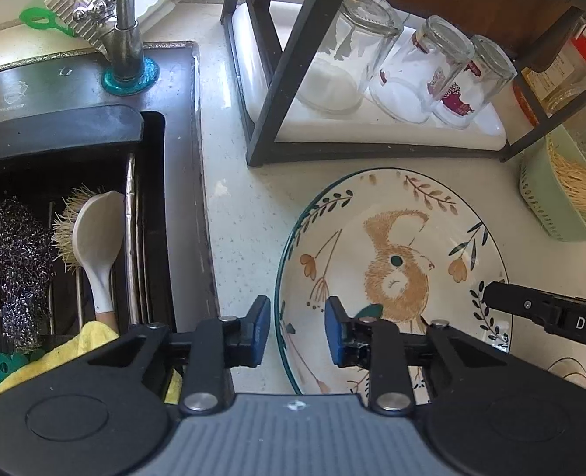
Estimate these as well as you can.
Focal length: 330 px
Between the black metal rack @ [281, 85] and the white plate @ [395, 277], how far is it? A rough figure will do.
Somewhere around 14 cm.

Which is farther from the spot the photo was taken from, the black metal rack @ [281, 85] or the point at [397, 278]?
The point at [397, 278], by depth.

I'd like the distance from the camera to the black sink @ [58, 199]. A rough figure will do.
About 20 cm from the camera.

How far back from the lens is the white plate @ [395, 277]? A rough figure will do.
That's 21 cm.

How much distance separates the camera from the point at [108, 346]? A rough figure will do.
Roughly 8 cm.

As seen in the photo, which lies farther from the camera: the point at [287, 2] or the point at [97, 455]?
The point at [287, 2] is further away.

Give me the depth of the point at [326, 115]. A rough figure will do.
Its depth is about 23 cm.

